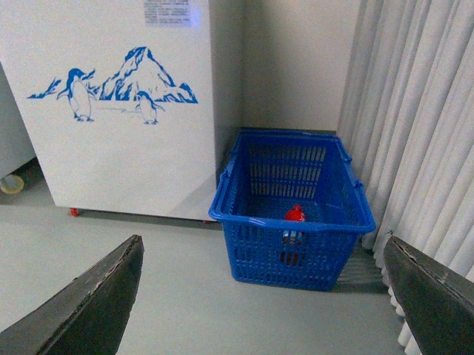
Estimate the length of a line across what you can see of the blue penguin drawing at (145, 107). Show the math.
True size ≈ 6.7 cm
Edges: (135, 97), (156, 118)
Size in pixels = √((156 − 135)² + (118 − 97)²) = 30 px
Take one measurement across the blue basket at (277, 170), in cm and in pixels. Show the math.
True size ≈ 33.2 cm
Edges: (213, 200), (373, 218)
Size in pixels = √((373 − 213)² + (218 − 200)²) = 161 px
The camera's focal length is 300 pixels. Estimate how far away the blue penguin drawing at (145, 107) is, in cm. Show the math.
Distance = focal length × true size ÷ size in pixels = 300 × 6.7 ÷ 30 = 67.0 cm
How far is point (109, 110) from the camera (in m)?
0.713
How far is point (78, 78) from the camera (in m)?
0.680
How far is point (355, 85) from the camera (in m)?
0.917
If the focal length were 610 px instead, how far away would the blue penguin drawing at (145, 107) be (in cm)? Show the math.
Distance = focal length × true size ÷ size in pixels = 610 × 6.7 ÷ 30 = 136.2 cm
